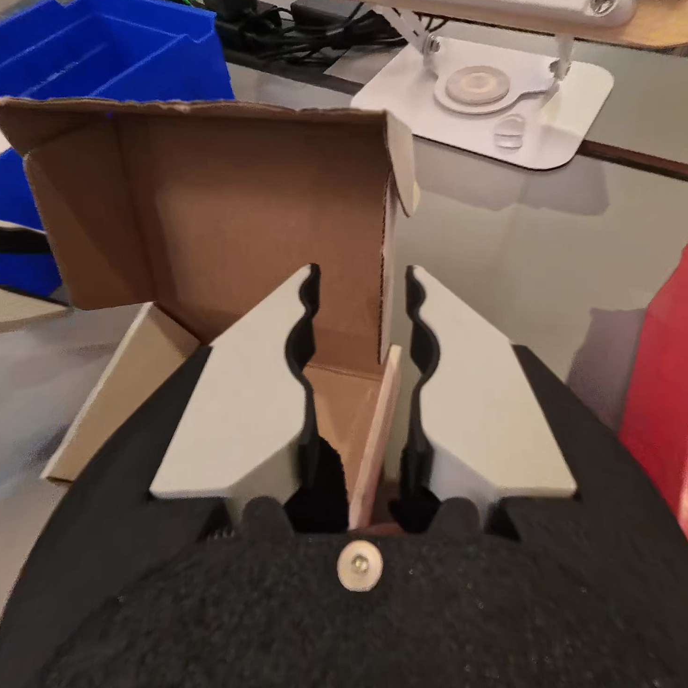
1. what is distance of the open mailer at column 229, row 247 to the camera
196 mm
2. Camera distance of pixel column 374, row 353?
217 mm
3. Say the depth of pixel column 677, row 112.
297 mm
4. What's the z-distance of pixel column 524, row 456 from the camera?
68 mm
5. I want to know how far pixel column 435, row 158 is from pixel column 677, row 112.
218 mm
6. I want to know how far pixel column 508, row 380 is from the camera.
83 mm
